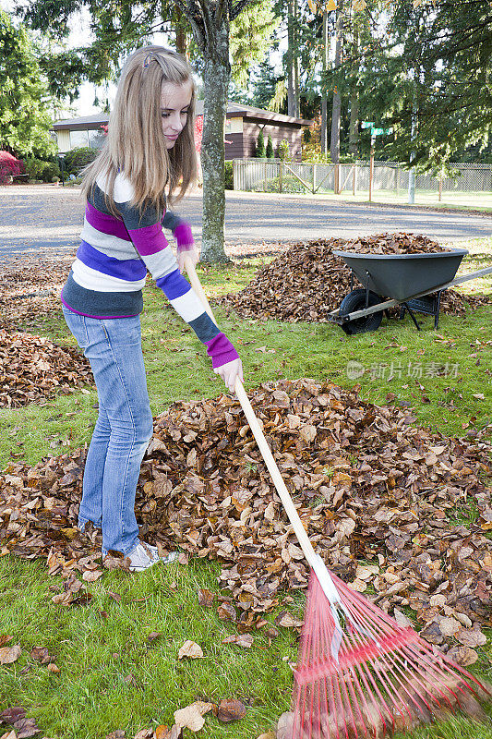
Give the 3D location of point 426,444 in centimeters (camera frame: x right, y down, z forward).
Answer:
(114, 48, 348)

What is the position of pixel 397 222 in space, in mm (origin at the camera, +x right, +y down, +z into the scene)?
(4454, -4332, 16156)

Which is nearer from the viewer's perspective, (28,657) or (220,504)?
(28,657)

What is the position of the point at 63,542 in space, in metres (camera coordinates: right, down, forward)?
(-0.93, 0.89, 2.81)

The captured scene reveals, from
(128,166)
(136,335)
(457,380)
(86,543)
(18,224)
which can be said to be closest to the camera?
(128,166)

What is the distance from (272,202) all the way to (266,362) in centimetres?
1916

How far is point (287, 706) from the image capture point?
6.55 feet

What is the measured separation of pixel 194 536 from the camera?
9.34 feet

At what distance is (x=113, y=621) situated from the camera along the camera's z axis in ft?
7.81

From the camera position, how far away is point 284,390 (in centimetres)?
399

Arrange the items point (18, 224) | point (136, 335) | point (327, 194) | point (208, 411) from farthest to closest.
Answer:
point (327, 194), point (18, 224), point (208, 411), point (136, 335)

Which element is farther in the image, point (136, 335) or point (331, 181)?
point (331, 181)

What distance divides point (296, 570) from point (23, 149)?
38.3 metres

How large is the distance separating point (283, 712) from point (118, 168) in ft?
6.66

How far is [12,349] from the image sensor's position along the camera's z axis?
5.26 meters

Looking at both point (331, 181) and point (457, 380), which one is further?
point (331, 181)

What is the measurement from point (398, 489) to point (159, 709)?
1679mm

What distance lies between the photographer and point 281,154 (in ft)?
104

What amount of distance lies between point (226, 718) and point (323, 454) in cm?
165

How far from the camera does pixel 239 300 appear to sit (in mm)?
7711

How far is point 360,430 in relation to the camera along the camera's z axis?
3650mm

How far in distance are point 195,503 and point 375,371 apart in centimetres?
251

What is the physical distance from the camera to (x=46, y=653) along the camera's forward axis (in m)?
2.23
